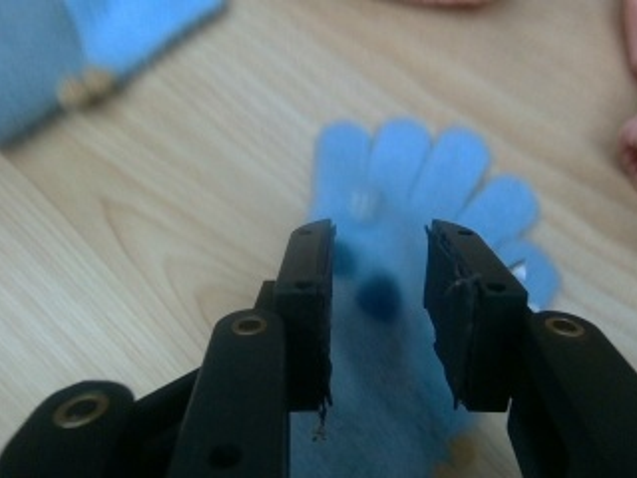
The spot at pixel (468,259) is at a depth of 3.2 inches.
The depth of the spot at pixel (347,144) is 6.1 inches.
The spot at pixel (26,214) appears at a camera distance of 5.8 inches.
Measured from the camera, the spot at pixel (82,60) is 6.3 inches away.
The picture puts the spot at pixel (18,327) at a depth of 5.3 inches.
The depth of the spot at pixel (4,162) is 6.1 inches.
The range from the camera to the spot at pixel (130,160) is 6.1 inches.
